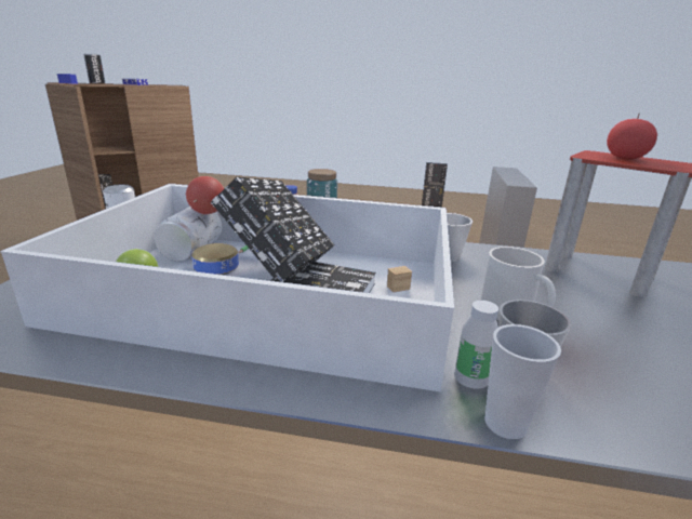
How far is the jar at (186, 234) from me, looking through this camera (inches)? Reply in plain English.
Estimated at 31.3 inches.
By what amount is the mug at (514, 278) deeper than the cup at (518, 377) (inches)? Reply in plain English.
That's about 9.0 inches.
Which of the bottle at (476, 345) and point (655, 314) is the camera farther from? Reply in plain English.
I think point (655, 314).
Check if point (423, 257) is closer to camera than point (362, 281). Yes or no?
No
Estimate the true distance between the mug at (514, 278) and the cup at (518, 377). (in inches) Reply in plain English.
~10.3 inches
From the viewpoint of this shot, is point (351, 271) under 50 inches away? Yes or no?
Yes
